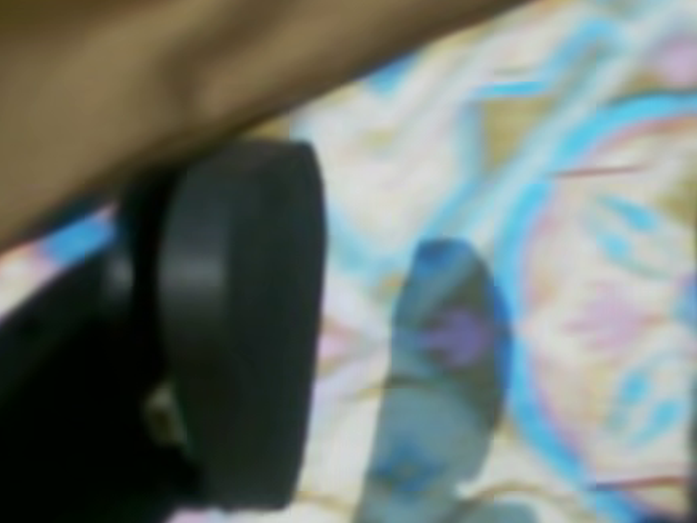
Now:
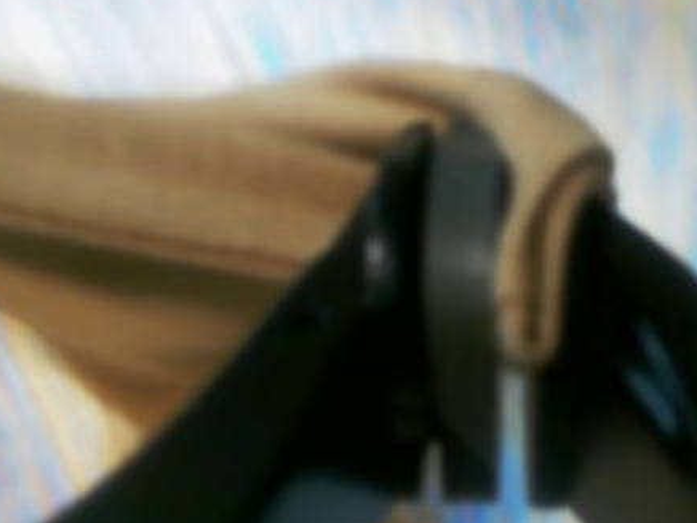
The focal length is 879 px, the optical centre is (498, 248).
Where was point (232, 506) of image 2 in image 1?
on the gripper
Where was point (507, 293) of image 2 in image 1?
moved
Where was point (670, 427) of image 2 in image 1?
on the gripper
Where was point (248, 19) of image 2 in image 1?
out of view
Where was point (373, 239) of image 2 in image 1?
on the gripper
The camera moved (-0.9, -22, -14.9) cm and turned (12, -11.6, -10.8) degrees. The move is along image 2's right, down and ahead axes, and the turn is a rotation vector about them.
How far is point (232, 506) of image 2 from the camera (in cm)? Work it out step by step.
Match in image 1: it moves with the camera, so can't triangulate
Depth by eye ≈ 6.3 cm
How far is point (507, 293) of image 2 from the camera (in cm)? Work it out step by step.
Match in image 1: it moved, so can't triangulate
Depth by eye ≈ 9.2 cm
